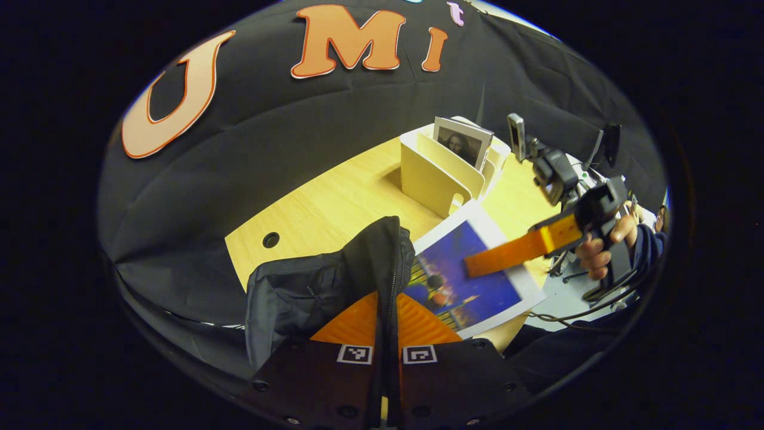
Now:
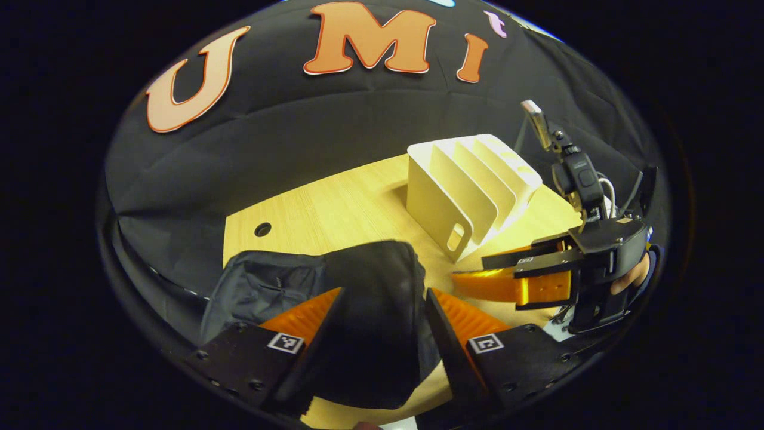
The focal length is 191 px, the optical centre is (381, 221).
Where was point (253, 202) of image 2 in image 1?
[249, 216]
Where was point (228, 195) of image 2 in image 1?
[223, 214]
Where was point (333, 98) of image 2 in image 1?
[317, 100]
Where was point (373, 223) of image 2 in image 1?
[379, 209]
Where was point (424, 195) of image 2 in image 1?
[418, 175]
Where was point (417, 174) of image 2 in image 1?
[409, 157]
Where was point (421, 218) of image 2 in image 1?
[418, 196]
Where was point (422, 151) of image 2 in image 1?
[410, 137]
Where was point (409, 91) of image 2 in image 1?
[381, 86]
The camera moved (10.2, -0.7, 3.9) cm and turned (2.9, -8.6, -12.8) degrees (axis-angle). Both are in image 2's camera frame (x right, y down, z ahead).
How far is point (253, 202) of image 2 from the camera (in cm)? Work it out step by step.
Same point in image 1: (249, 216)
Lens distortion: too large to triangulate
Depth by eye: about 55.7 cm
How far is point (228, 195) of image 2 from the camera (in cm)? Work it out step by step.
Same point in image 1: (223, 214)
Lens distortion: too large to triangulate
Depth by eye: about 47.2 cm
